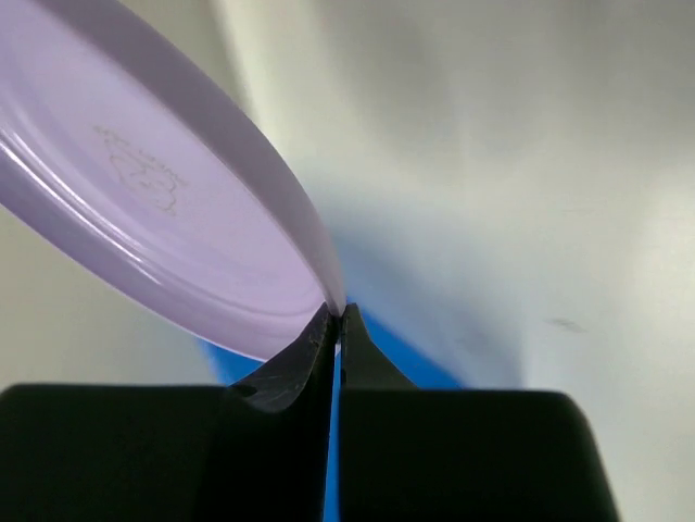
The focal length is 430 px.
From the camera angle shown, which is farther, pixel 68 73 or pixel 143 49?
pixel 68 73

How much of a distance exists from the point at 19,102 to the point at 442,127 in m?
0.181

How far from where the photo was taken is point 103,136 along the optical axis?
14.0cm

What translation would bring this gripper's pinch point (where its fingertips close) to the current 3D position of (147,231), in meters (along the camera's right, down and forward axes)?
(-0.089, -0.031, 0.043)

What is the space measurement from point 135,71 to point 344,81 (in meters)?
0.221

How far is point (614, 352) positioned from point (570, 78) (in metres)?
0.125

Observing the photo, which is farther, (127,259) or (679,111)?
(127,259)

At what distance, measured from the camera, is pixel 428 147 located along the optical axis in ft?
0.794

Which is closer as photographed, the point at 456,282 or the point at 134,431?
the point at 134,431

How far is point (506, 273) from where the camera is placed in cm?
23.5

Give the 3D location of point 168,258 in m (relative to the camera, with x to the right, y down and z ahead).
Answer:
(-0.090, 0.000, 0.202)

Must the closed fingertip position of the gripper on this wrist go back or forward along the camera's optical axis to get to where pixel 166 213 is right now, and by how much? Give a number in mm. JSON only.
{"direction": "forward", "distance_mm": 22}

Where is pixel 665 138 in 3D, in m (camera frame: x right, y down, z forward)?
(0.104, -0.040, 0.142)

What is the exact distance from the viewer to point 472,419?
3.3cm

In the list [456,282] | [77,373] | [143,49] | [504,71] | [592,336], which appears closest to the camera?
[143,49]

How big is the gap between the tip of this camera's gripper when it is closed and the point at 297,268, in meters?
0.023

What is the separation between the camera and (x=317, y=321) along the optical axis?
0.407 feet

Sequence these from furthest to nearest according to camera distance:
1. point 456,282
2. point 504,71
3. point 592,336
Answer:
point 456,282 > point 592,336 > point 504,71

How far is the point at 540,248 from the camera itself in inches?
8.17

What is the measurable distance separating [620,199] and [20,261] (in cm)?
49.5

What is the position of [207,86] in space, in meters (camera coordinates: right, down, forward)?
(-0.032, -0.037, 0.090)

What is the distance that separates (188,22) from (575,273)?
42.6cm

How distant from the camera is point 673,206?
0.149m

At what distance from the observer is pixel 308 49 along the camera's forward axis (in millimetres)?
301

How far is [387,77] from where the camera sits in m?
0.245

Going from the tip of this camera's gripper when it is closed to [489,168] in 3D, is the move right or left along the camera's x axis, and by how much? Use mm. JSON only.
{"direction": "right", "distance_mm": 72}

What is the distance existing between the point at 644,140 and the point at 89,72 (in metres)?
0.176
